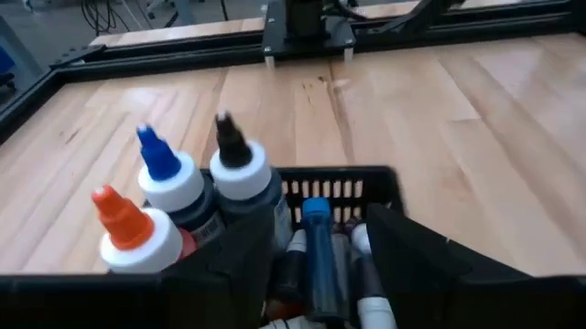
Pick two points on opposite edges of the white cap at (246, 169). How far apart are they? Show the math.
Real size ≈ 2.6 cm
Endpoints: (214, 180), (267, 163)
Size in the image = sqrt((267 - 214)^2 + (180 - 163)^2) = 56 px
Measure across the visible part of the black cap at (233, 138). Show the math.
Real size ≈ 1.1 cm
Endpoints: (219, 145), (242, 134)
Size in the image = sqrt((242 - 219)^2 + (145 - 134)^2) = 25 px
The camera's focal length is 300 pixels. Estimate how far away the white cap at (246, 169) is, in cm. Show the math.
Depth = focal length * real size / size in the image = 300 * 2.6 / 56 = 13.9 cm
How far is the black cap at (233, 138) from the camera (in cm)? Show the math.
Depth = focal length * real size / size in the image = 300 * 1.1 / 25 = 13.2 cm
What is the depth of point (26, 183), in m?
0.286
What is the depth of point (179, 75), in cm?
41.3
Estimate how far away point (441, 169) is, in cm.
24.9
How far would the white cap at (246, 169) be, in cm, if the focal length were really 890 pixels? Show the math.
Depth = focal length * real size / size in the image = 890 * 2.6 / 56 = 41.3 cm
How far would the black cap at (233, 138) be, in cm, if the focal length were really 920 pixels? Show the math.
Depth = focal length * real size / size in the image = 920 * 1.1 / 25 = 40.5 cm
